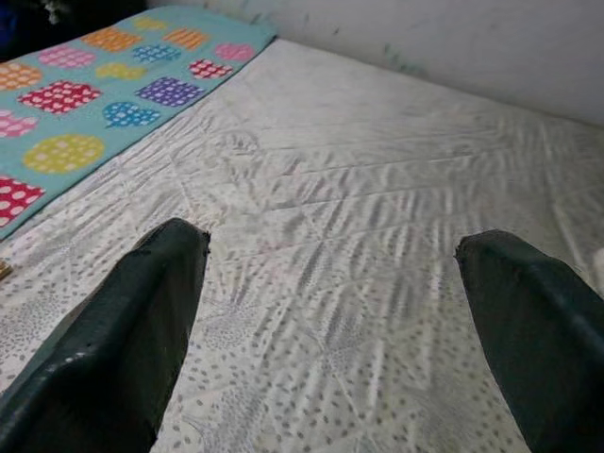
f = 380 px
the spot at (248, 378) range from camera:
46.2 centimetres
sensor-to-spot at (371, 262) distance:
62.9 centimetres
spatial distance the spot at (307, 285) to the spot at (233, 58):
84.5 centimetres
